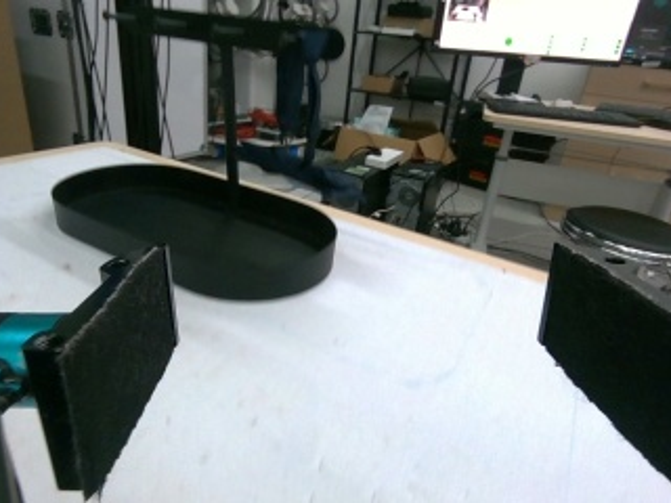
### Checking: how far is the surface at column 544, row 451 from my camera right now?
24.5 cm

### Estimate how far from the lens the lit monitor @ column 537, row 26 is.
141.0 cm

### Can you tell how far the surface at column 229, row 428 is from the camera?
23.3 cm

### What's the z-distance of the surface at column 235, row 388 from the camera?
25.8 cm

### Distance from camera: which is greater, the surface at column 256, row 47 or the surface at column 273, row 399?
the surface at column 256, row 47

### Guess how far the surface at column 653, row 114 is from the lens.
149.7 cm

